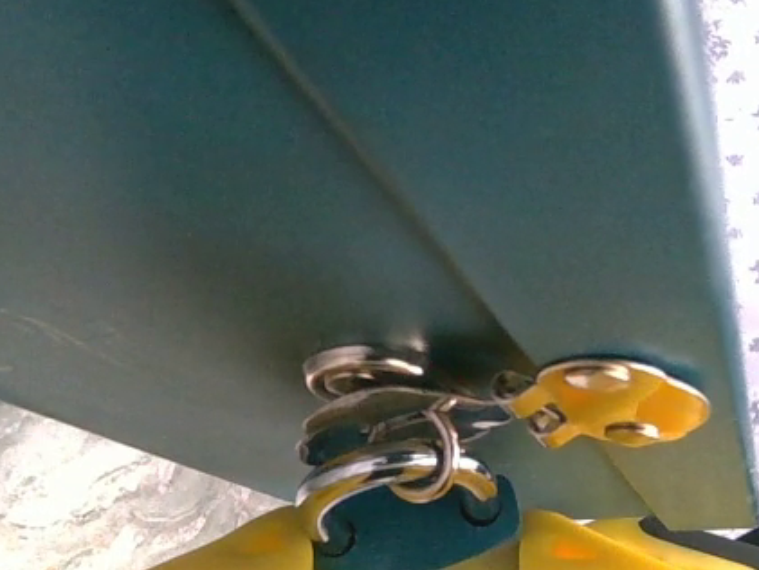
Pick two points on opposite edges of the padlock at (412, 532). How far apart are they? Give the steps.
True span ≈ 2.4 cm
Edges: (309, 532), (518, 532)
Span in pixels = 518 - 309 = 209 px
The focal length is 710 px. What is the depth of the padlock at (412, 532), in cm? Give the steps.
Depth = focal length × true span / span in pixels = 710 × 2.4 / 209 = 8.2 cm
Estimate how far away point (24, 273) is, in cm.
6.6
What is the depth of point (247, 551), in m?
0.079
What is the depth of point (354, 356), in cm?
7.3
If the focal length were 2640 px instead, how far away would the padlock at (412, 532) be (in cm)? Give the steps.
Depth = focal length × true span / span in pixels = 2640 × 2.4 / 209 = 30.3 cm
